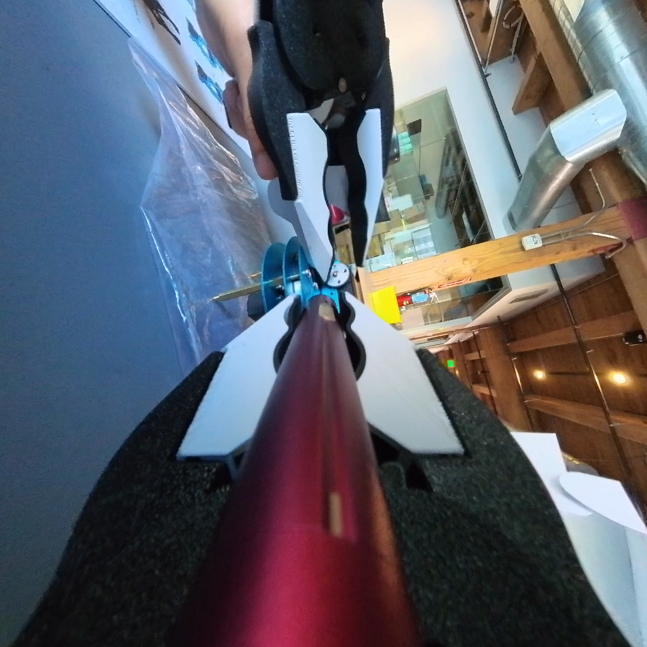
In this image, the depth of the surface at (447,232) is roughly 4563 millimetres.
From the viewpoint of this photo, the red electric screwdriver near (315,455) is 49 millimetres away.
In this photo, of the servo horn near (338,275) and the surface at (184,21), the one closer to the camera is the servo horn near (338,275).
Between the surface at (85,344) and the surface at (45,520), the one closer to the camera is the surface at (45,520).
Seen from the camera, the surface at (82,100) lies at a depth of 137 millimetres.
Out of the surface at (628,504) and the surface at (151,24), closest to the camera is the surface at (151,24).
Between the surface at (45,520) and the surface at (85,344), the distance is 63 millimetres.
